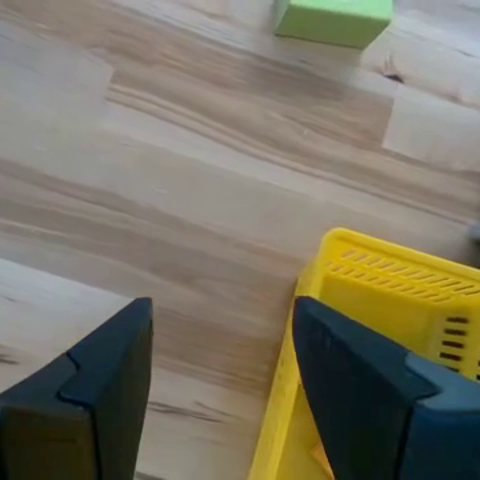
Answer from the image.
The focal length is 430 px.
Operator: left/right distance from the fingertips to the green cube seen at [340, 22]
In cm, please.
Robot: Looks like 7.9 cm right.
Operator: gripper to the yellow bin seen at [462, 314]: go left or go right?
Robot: Right.
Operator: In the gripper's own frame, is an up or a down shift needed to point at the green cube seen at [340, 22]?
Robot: In the gripper frame, pointing straight at the green cube seen at [340, 22] requires the gripper to move up.
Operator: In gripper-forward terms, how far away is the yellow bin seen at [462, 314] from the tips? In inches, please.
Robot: 4.6 in forward.
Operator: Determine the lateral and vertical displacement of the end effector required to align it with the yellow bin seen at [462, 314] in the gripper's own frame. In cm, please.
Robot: The gripper should go 14.4 cm right and 6.8 cm down.
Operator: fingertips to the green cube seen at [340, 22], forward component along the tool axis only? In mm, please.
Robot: Around 186 mm forward.
